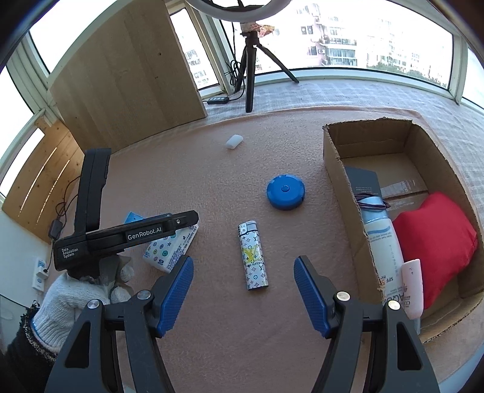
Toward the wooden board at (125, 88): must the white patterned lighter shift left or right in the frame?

Left

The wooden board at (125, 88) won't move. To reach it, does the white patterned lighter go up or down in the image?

Up

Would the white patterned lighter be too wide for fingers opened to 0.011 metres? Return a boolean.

True

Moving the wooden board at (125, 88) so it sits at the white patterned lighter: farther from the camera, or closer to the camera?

Closer

